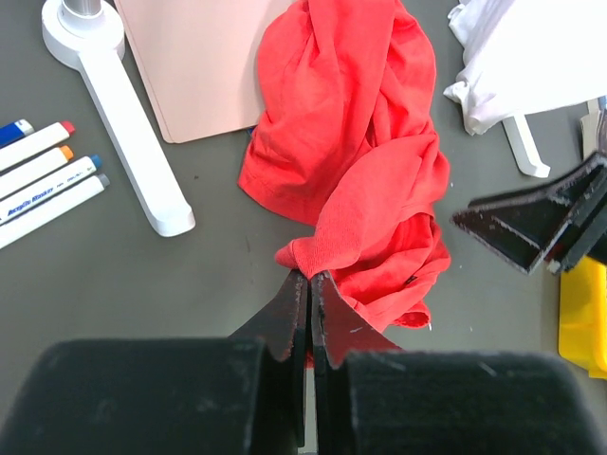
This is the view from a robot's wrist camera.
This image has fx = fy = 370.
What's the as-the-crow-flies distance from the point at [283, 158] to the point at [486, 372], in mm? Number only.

310

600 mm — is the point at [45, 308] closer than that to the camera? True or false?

True.

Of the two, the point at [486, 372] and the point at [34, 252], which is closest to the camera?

point at [486, 372]

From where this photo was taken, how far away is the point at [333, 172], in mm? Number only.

338

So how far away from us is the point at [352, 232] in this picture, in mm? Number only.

158

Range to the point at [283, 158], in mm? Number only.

331

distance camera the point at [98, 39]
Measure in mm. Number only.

291

